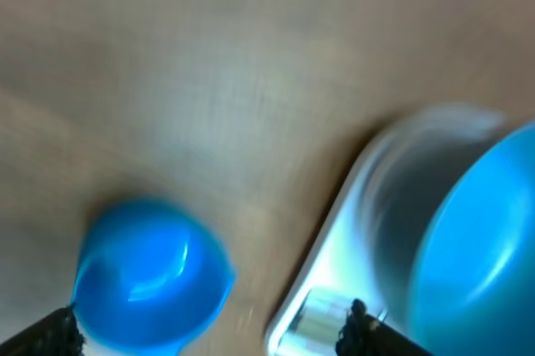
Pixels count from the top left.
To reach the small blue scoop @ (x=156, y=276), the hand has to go left.
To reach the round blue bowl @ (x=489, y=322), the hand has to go right.
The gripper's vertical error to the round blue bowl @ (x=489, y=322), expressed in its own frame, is 12.6 cm down.
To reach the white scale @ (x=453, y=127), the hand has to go right.
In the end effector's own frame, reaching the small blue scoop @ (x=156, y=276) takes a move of 4.1 cm left, 8.0 cm down and 12.5 cm forward.
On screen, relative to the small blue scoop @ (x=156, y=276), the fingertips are lower.
